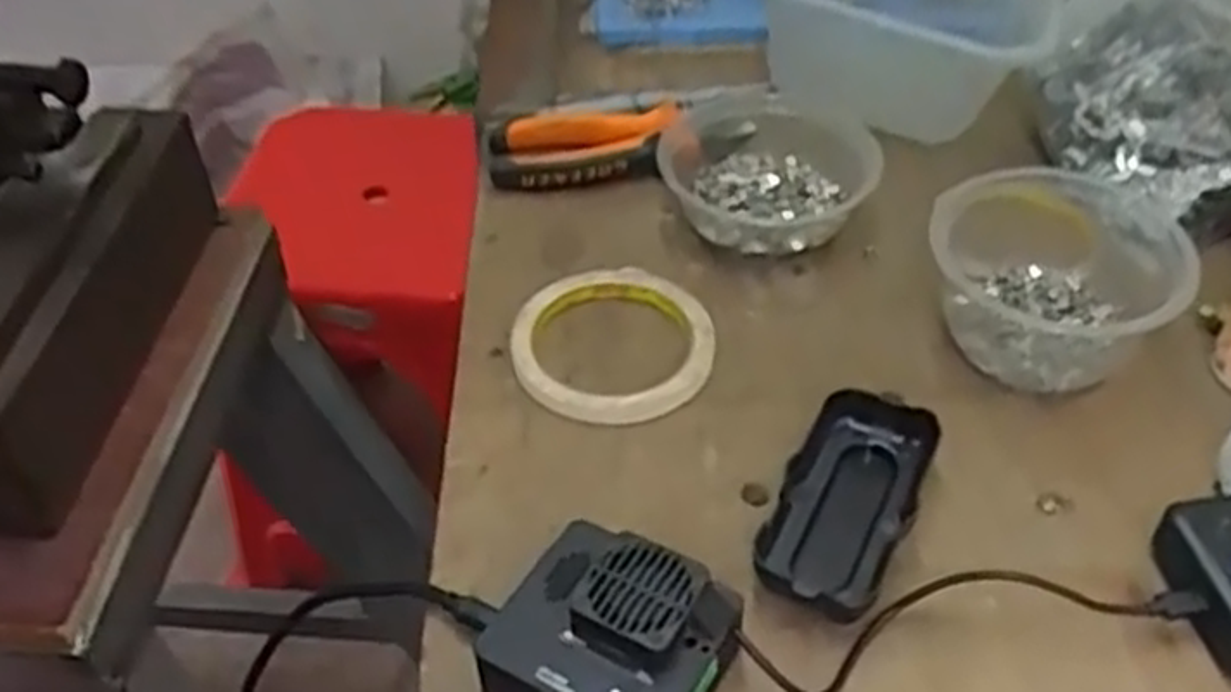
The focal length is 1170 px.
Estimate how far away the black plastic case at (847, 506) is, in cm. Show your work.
Endpoints: (896, 403), (799, 601)
Real size ≈ 9.3 cm
Apparent size = √((896 − 799)² + (601 − 403)²) = 220 px
Depth = focal length × real size ÷ apparent size = 1170 × 9.3 ÷ 220 = 49.5 cm
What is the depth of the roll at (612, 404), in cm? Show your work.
Endpoints: (508, 346), (716, 345)
Real size ≈ 10.2 cm
Apparent size = √((716 − 508)² + (346 − 345)²) = 208 px
Depth = focal length × real size ÷ apparent size = 1170 × 10.2 ÷ 208 = 57.4 cm
